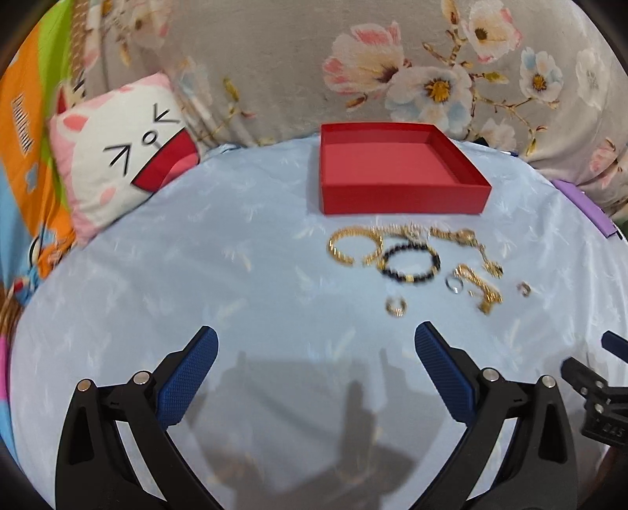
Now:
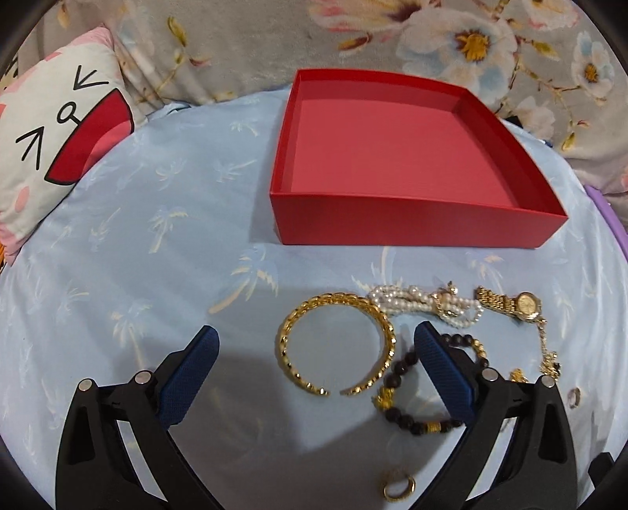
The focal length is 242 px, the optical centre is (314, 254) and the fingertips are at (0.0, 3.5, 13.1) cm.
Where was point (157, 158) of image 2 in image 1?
[230, 179]
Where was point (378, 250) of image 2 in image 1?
[378, 215]
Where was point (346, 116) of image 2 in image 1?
[354, 154]
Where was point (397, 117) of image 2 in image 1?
[387, 152]
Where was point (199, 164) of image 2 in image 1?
[266, 182]
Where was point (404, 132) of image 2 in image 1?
[391, 161]
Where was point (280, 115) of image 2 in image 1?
[314, 153]
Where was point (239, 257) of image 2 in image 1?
[302, 221]
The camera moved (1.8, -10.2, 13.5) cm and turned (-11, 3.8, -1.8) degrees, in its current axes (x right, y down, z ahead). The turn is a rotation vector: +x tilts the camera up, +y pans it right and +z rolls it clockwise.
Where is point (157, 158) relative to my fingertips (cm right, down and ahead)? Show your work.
Same point in image 1: (230, 179)
Lens distortion: too large to triangulate
Depth ~ 23.1 cm
Right of the camera ~ -19.0 cm
Down from the camera ~ -11.7 cm
Offset = (right, down, depth) - fingertips = (-19.0, -11.7, 23.1) - (0.0, 3.5, 13.1) = (-19.0, -15.2, 10.0) cm
Between the fingers? no
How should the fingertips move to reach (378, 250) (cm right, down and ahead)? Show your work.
Same point in image 1: (378, 215)
Lens distortion: small
With the camera's turn undone = (378, 215) rotated by (11, -3.8, 1.8) degrees = (366, 168)
Shift in y = 168 - 250 = -82 px
Pixels from centre = 168 - 254 = -86 px
Depth = (focal length * move down - pixels from centre * move ahead) / shift = (242 * (-10.2) - (-86) * 13.5) / (-82) = (-2468.4 - (-1161)) / (-82) = -1307.4 / (-82) = 15.9 cm
Right of the camera ~ 4.4 cm
Down from the camera ~ -0.3 cm
Offset = (right, down, depth) - fingertips = (4.4, -0.3, 15.9) - (0.0, 3.5, 13.1) = (4.4, -3.8, 2.8) cm
Between the fingers? no
